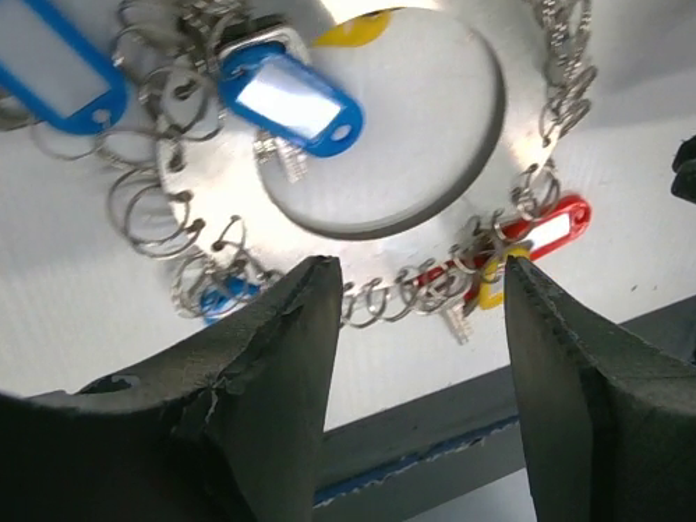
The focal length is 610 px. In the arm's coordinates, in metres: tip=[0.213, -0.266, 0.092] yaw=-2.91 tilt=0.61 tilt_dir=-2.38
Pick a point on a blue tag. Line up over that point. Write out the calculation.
Blue tag: pixel (272, 88)
Where the gripper would land: (321, 153)
Offset right in the picture ≈ -0.013 m
Offset up in the picture ≈ 0.026 m
Picture right, in the arm's axes = (cos(yaw), sin(yaw)) = (cos(-2.91), sin(-2.91)) = (-0.973, -0.230)
Picture up, in the arm's axes = (-sin(yaw), cos(yaw)) = (0.230, -0.973)
Move = offset right · picture right + offset up · picture up = -0.013 · (-0.973, -0.230) + 0.026 · (0.230, -0.973) = (0.019, -0.022) m
New position = tip + move = (0.213, -0.266) + (0.019, -0.022) = (0.232, -0.288) m
Length of the move = √(0.019² + (-0.022)²) = 0.029 m
Already lined up (within 0.02 m)? 0.029 ≥ 0.02, so no
